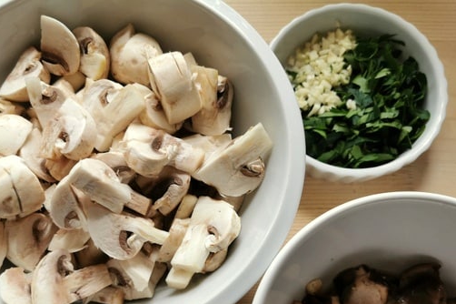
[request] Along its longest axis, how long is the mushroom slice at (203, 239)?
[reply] approximately 0.05 metres
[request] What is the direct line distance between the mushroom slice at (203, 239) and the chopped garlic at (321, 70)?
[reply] approximately 0.15 metres
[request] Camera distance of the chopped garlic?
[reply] approximately 0.47 metres
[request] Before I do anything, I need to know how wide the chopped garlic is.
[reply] approximately 0.04 metres
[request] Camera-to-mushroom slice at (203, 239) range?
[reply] approximately 0.37 metres
